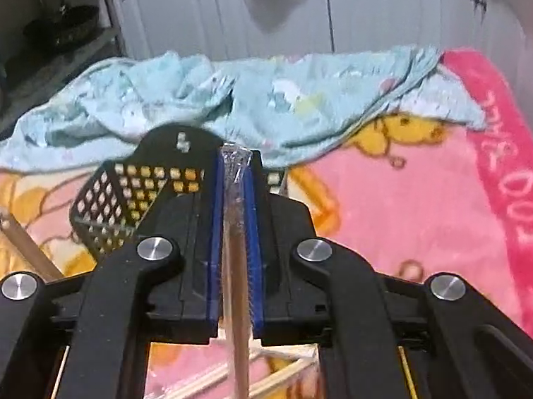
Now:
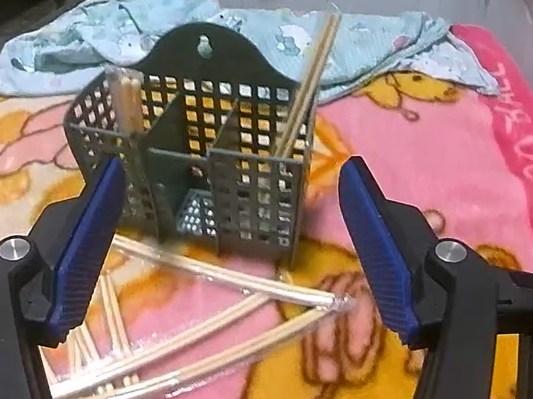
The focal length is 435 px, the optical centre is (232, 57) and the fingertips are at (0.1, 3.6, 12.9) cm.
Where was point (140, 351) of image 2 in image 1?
out of view
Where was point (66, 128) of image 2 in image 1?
[71, 221]
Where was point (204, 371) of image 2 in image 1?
out of view
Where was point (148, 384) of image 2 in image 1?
out of view
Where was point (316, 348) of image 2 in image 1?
[300, 395]
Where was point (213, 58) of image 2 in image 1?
[190, 152]
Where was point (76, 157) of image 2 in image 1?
[84, 242]
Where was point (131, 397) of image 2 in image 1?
out of view
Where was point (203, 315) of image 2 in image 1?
[204, 370]
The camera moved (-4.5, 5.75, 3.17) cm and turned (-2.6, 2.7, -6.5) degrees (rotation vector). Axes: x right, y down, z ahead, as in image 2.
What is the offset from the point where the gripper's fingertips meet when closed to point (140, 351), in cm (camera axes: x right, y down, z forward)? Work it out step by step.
Match in image 1: out of view, so can't triangulate
Depth ≈ 23.1 cm
Right of the camera ≈ -6.0 cm
Down from the camera ≈ 19.2 cm
From the fingertips = (right, down, depth) − fingertips = (-6.0, 19.2, 23.1) − (0.1, 3.6, 12.9) = (-6.1, 15.6, 10.2) cm
Between the fingers? no
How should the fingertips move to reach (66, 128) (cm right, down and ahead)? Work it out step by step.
Match in image 1: (71, 221)
Lens distortion: too large to triangulate
Depth ≈ 30.3 cm
Right of the camera ≈ -12.3 cm
Down from the camera ≈ 5.3 cm
From the fingertips = (right, down, depth) − fingertips = (-12.3, 5.3, 30.3) − (0.1, 3.6, 12.9) = (-12.4, 1.7, 17.4) cm
Between the fingers? no
